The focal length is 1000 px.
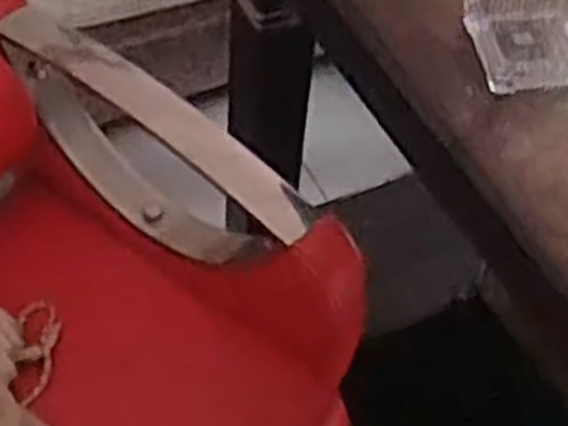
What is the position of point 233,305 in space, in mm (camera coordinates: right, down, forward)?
(-49, 92, 990)

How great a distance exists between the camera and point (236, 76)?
1.279 meters

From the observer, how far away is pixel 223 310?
39.30 inches

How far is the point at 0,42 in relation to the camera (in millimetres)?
1050

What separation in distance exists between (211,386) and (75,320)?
0.533 ft

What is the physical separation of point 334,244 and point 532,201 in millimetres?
213

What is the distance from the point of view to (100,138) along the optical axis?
43.66 inches

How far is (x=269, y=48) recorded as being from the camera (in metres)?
1.243

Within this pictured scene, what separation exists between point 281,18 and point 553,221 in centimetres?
43.1

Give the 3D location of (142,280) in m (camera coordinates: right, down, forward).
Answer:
(-0.148, 0.071, 1.052)

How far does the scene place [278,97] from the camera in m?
1.266

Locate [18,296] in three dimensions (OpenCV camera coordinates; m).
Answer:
(-0.283, 0.090, 1.071)

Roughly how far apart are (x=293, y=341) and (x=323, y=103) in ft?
2.536

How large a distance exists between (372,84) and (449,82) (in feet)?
0.233

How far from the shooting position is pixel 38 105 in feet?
3.577

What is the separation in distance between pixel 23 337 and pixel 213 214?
0.771 feet

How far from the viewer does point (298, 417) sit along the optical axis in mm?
991

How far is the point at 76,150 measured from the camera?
111.0 centimetres
